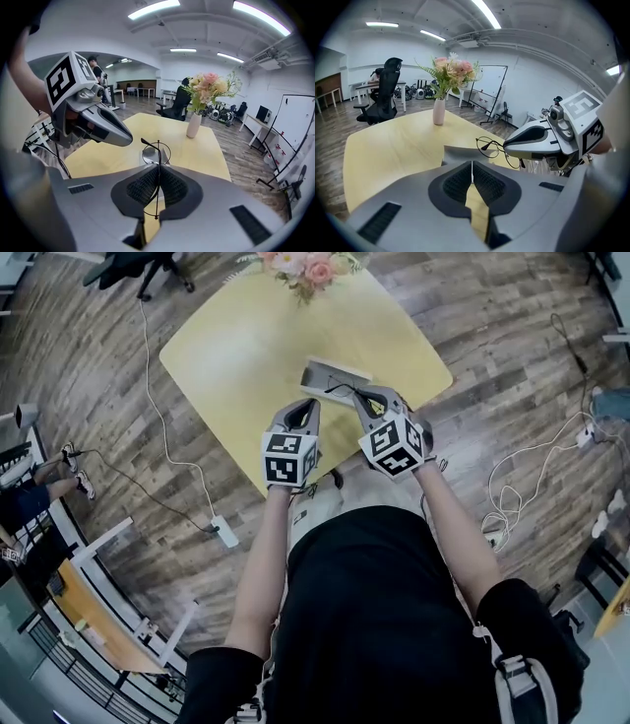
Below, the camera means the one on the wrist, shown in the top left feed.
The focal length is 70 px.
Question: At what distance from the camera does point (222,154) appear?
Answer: 28.0 centimeters

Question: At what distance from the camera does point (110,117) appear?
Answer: 13.9 centimeters

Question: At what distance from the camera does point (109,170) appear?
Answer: 19.6 centimeters

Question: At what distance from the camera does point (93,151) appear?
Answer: 24.3 centimeters

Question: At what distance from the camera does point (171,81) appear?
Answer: 463.0 centimeters

